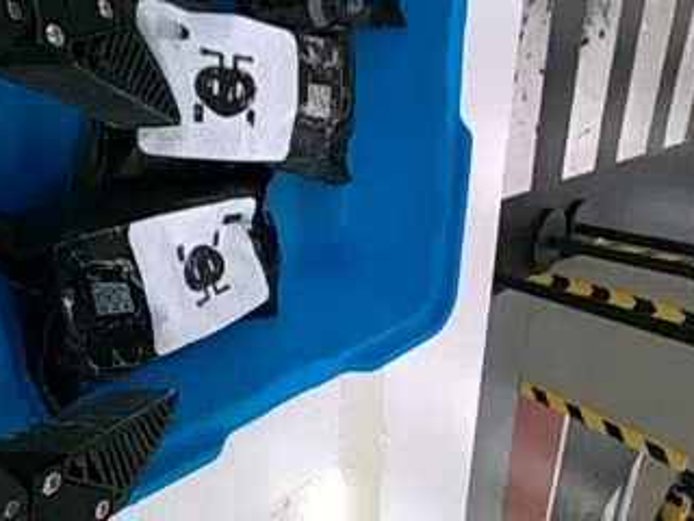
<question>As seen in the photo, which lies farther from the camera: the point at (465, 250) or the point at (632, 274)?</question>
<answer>point at (632, 274)</answer>
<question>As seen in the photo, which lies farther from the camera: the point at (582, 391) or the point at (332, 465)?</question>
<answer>point at (582, 391)</answer>
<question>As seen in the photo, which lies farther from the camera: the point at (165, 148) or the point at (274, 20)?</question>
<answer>point at (274, 20)</answer>
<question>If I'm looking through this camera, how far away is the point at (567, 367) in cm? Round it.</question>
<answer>238</answer>
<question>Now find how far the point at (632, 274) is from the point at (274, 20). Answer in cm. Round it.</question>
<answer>257</answer>
